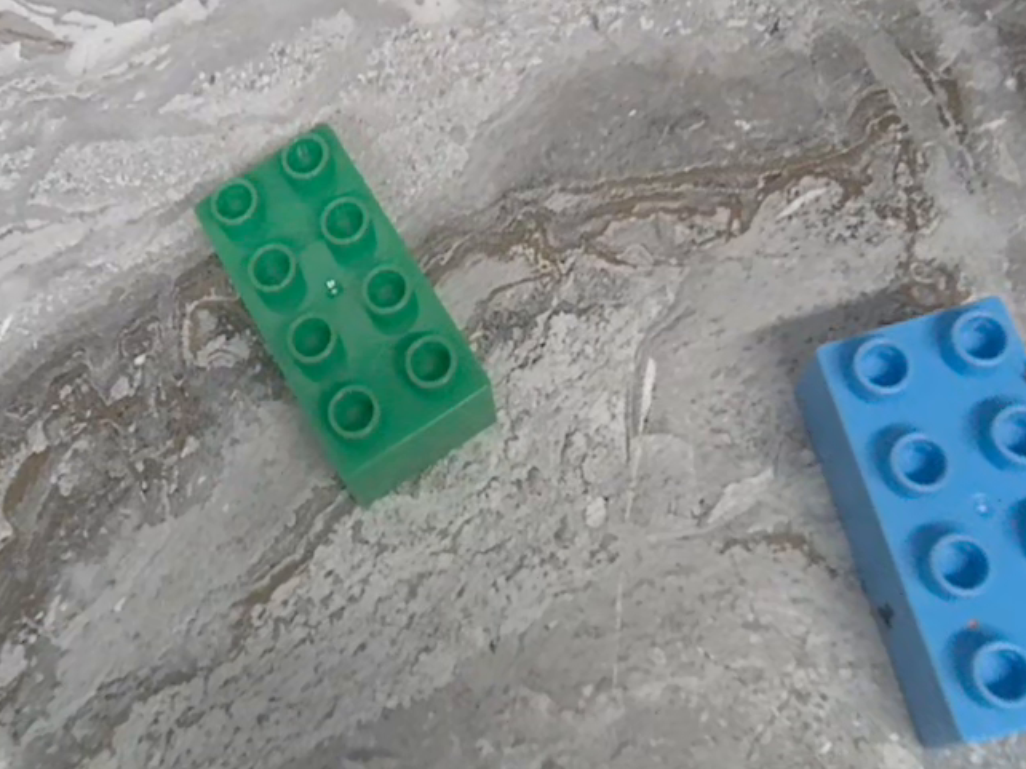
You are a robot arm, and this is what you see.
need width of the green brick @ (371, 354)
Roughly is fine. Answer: 3 centimetres, roughly.
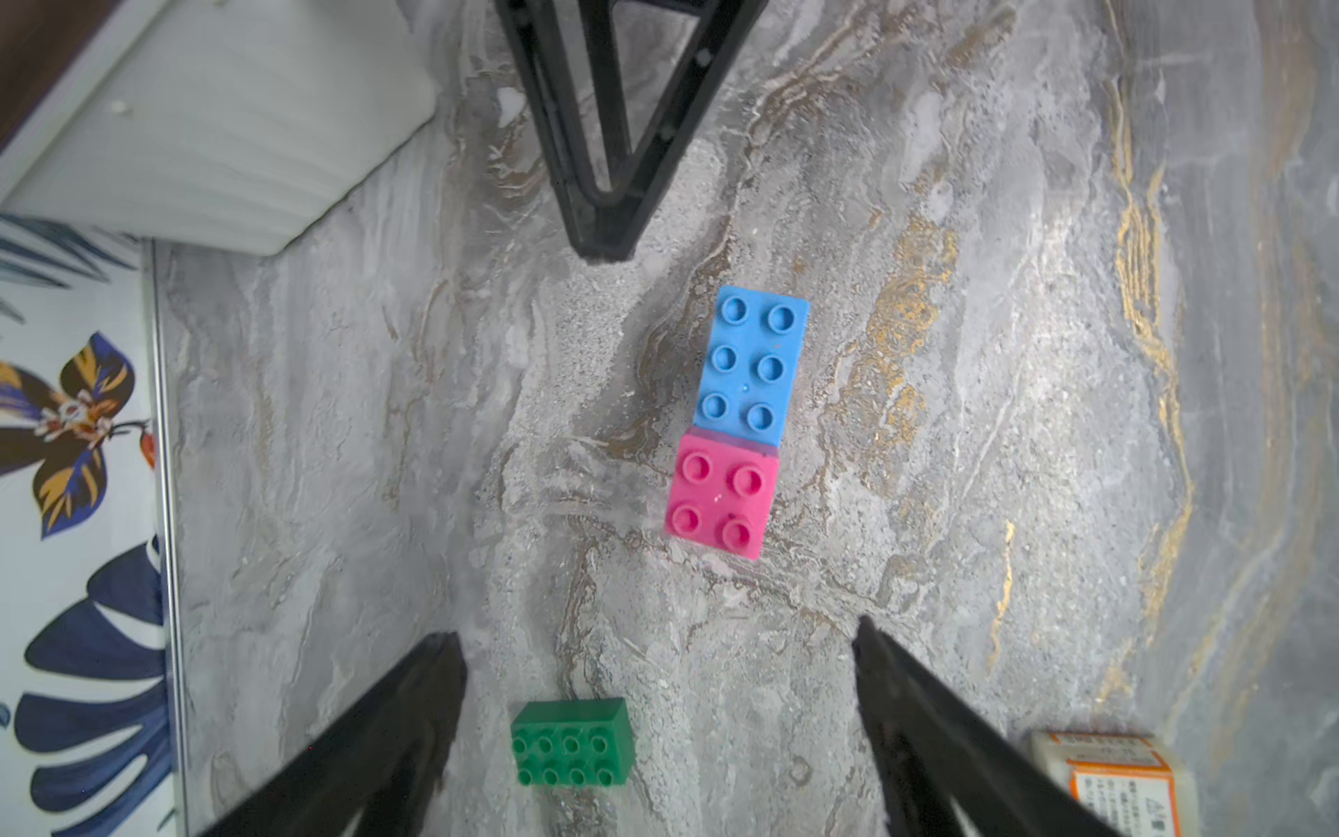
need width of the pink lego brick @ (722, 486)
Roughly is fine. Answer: 3 centimetres, roughly.
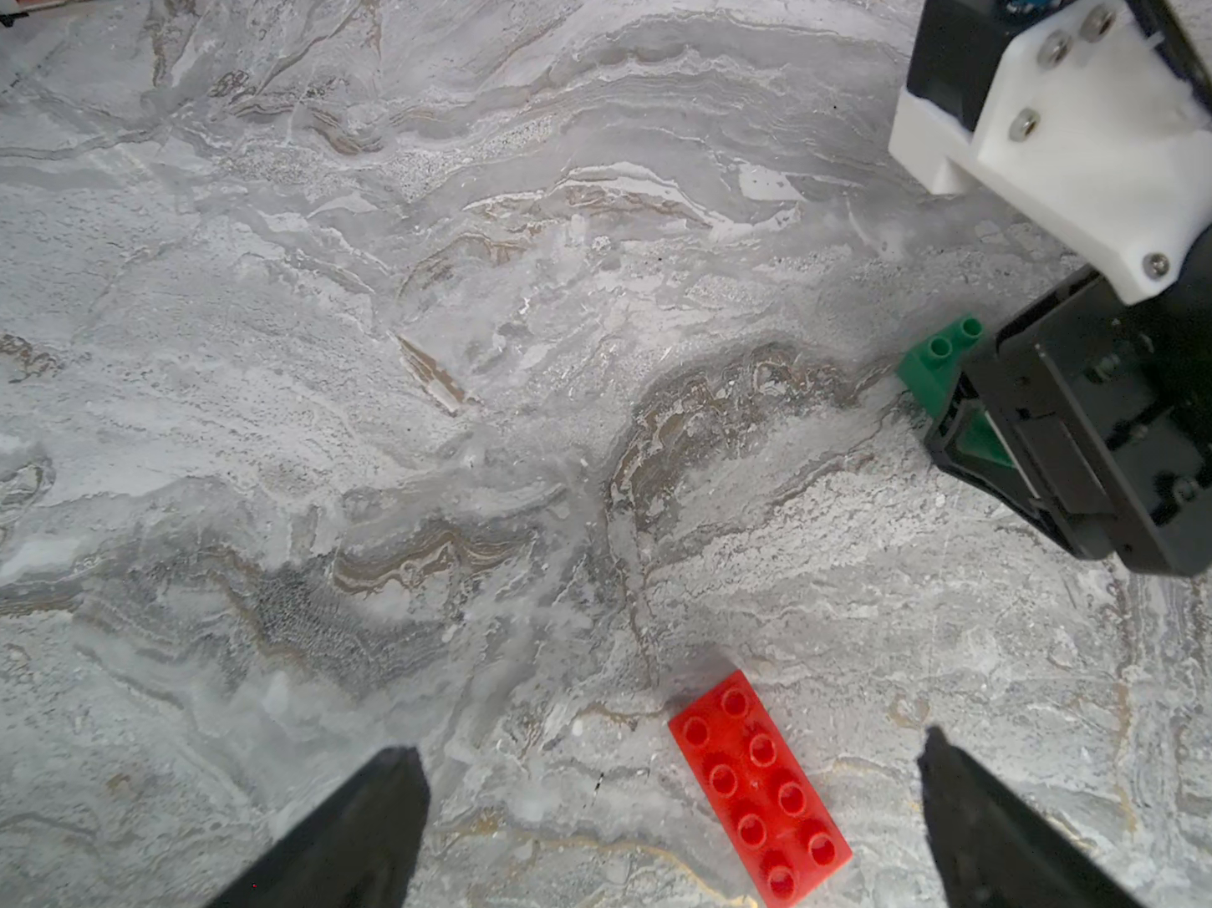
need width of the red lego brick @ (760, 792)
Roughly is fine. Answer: 3 centimetres, roughly.
